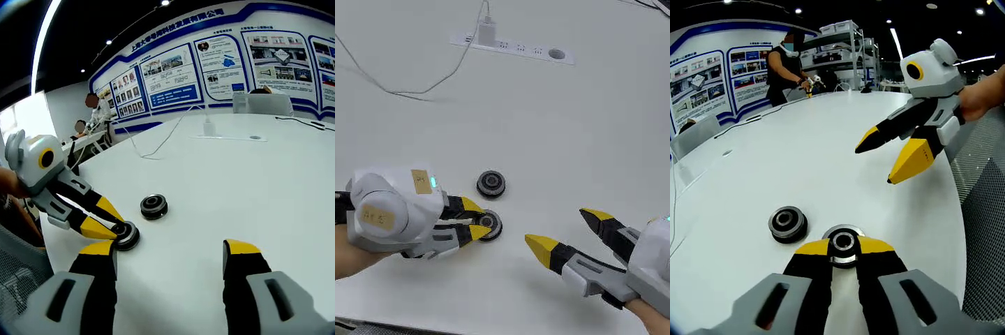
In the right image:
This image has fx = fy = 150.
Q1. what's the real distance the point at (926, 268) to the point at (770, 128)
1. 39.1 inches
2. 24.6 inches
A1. 2. 24.6 inches

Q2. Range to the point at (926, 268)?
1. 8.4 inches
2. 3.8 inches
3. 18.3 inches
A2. 2. 3.8 inches

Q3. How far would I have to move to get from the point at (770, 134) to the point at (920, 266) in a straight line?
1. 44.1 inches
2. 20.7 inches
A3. 2. 20.7 inches

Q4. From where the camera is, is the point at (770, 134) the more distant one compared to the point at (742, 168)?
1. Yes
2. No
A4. 1. Yes

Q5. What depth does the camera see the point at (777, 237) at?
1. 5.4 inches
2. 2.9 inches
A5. 1. 5.4 inches

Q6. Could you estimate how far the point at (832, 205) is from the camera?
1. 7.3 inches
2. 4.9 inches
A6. 1. 7.3 inches

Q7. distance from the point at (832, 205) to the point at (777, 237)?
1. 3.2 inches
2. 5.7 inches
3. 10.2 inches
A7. 1. 3.2 inches

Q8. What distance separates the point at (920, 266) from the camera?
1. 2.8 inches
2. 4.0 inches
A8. 2. 4.0 inches

